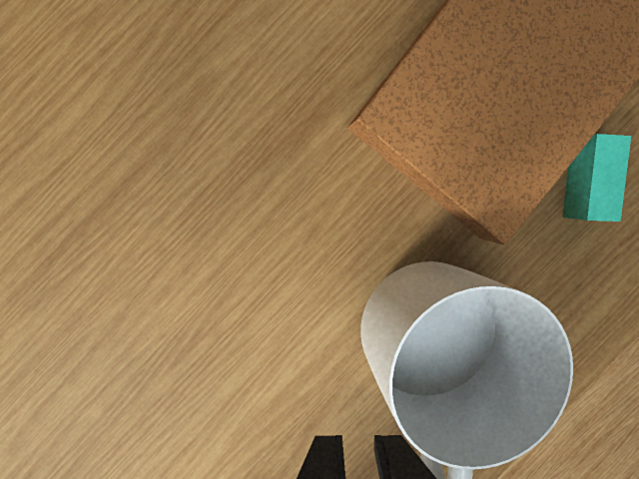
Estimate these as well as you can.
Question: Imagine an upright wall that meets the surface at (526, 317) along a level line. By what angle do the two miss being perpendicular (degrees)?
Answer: 89 degrees.

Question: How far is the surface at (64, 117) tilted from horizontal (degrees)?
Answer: 0 degrees.

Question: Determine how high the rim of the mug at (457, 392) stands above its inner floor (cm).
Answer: 6 cm.

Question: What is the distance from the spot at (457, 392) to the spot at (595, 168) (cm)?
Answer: 13 cm.

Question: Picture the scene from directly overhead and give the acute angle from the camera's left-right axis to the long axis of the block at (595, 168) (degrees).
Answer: 88 degrees.

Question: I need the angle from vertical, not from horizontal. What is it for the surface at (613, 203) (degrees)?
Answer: 90 degrees.

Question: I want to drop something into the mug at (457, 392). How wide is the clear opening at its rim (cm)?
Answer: 7 cm.

